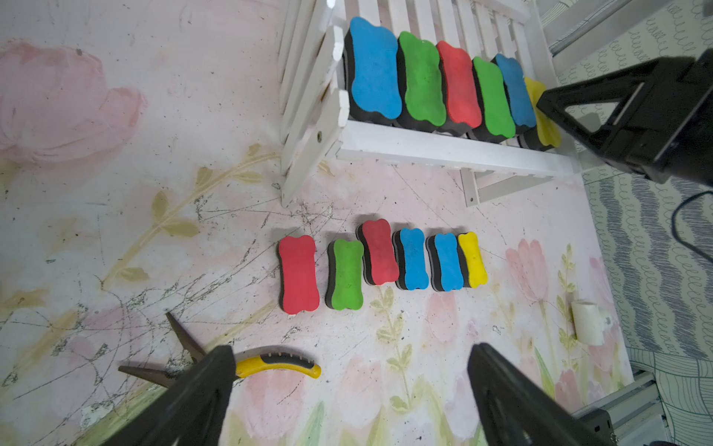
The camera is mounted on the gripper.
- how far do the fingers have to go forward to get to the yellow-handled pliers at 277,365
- ~86 mm
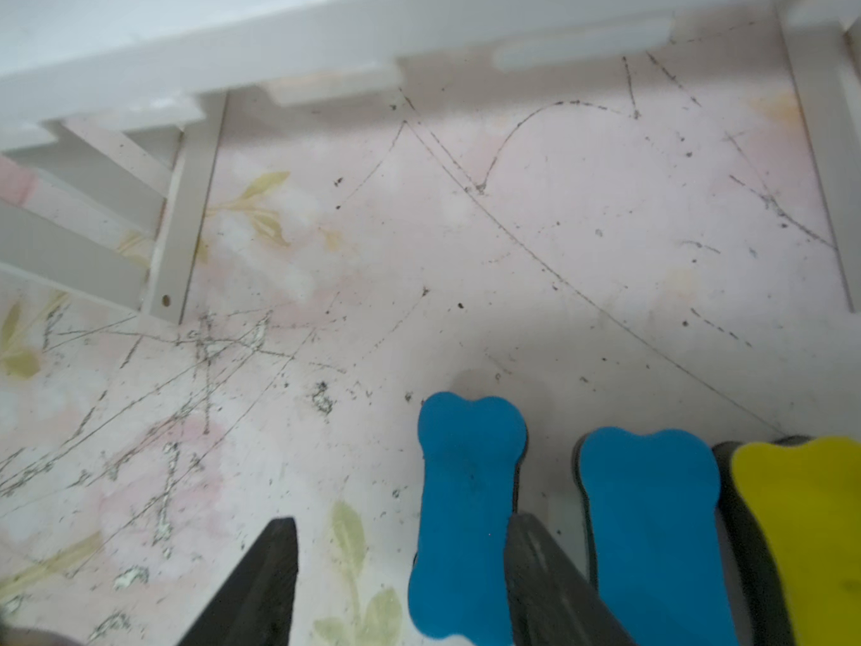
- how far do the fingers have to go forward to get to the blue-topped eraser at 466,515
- ~34 mm
